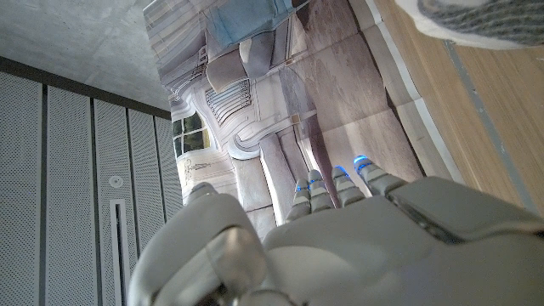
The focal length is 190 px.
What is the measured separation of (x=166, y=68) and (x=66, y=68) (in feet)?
2.422

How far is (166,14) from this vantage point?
874 mm

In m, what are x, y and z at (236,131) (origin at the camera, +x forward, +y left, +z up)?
(0.638, 0.122, 0.097)

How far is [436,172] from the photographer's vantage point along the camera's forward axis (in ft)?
1.202

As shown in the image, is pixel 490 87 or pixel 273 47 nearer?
pixel 490 87

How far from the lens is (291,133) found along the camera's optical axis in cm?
51.9

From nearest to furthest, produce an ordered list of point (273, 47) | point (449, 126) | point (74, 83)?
point (449, 126) < point (273, 47) < point (74, 83)

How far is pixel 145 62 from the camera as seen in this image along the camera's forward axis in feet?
3.946

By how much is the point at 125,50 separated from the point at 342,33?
123.7cm

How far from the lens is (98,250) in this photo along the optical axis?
3.365 ft

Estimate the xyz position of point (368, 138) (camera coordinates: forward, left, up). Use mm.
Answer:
(435, -221, 50)

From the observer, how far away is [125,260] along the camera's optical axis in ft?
3.611

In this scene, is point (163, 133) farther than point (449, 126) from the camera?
Yes

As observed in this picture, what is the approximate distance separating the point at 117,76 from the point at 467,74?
168.0 cm

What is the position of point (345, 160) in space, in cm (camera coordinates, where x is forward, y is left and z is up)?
(44.4, -17.1, 0.5)

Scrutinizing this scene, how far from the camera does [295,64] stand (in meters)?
0.564

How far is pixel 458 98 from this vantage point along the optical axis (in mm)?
284

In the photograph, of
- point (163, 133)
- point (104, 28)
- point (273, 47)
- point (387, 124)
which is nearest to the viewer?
point (387, 124)

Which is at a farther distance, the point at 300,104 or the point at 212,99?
the point at 212,99

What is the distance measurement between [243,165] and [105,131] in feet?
3.865

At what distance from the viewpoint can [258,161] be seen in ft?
2.031

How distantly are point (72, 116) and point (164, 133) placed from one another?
531 mm

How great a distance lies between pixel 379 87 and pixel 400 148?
14.7cm
